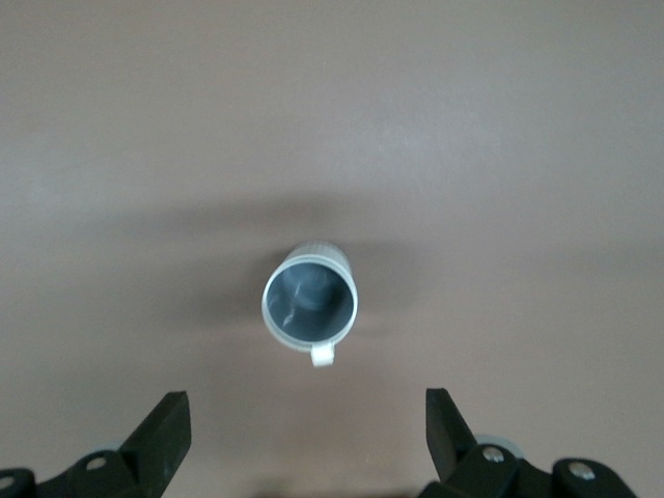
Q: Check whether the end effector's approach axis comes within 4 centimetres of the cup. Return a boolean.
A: True
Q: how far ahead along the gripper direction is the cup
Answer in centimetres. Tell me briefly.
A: Approx. 27.3 centimetres.
